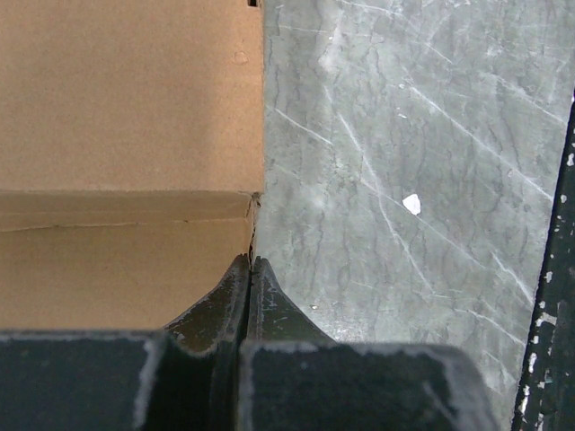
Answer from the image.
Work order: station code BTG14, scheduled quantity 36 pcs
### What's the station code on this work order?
Station code BTG14

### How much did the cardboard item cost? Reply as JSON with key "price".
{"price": "can't tell from the photo"}

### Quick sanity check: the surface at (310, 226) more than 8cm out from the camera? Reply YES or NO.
YES

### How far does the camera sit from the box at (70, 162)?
11.2cm

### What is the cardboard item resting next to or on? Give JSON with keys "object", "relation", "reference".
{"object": "cardboard item", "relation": "on", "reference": "grey marbled surface"}

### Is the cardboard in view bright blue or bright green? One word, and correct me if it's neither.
Brown

